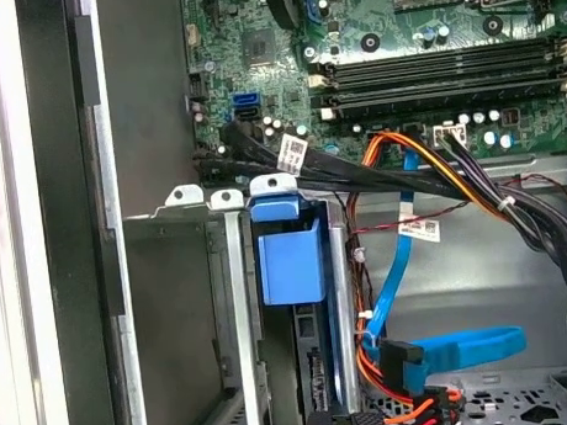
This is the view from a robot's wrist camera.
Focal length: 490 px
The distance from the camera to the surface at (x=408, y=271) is 32.8 centimeters.
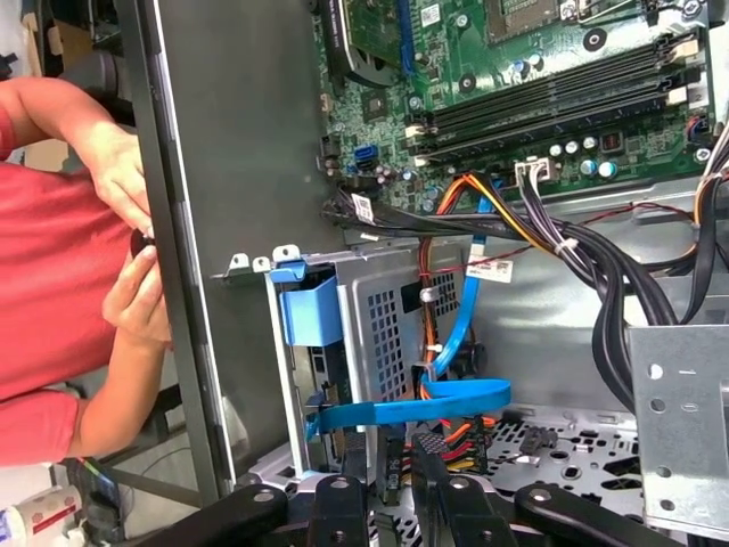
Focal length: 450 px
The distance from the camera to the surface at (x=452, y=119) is 29.9 centimeters.
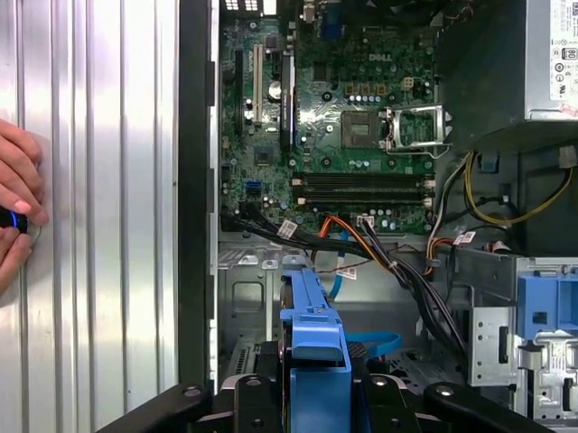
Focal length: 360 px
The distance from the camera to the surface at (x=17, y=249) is 38.7 centimeters.
